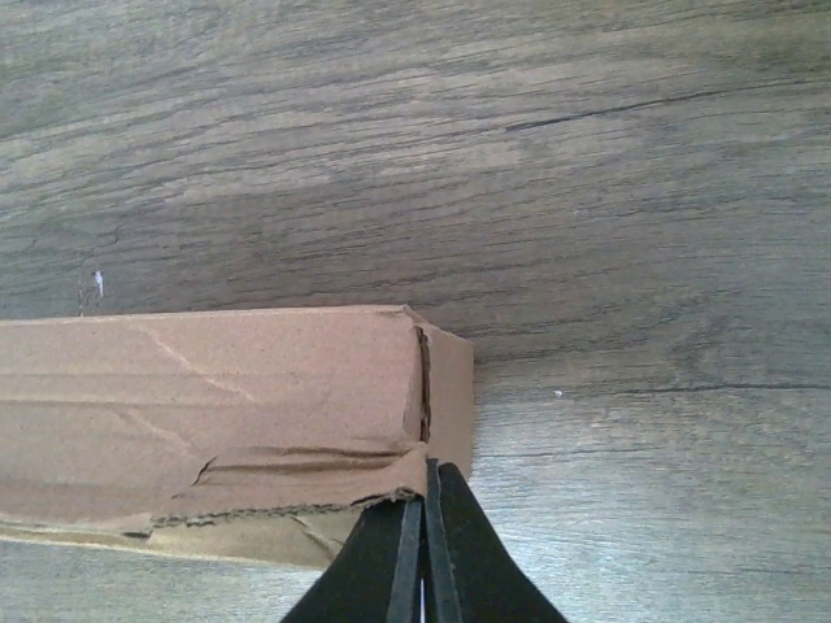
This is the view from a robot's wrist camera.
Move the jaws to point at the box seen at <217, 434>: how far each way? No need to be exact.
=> Left by 36 millimeters, then up by 15 millimeters
